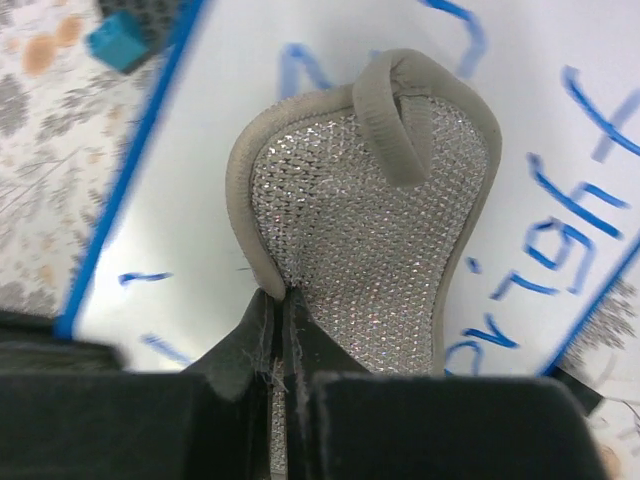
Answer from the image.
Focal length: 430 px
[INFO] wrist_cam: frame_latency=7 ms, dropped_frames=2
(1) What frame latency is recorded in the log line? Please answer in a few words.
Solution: The latency is 7 ms.
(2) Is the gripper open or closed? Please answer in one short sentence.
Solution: The gripper is closed on the grey fabric item.
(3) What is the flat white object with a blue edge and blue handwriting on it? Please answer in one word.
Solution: Whiteboard
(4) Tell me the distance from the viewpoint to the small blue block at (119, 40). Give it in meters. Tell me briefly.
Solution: About 0.305 m from the camera.
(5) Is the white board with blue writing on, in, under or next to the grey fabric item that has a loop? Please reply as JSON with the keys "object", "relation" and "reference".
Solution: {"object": "white board with blue writing", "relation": "under", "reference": "grey fabric item with a loop"}
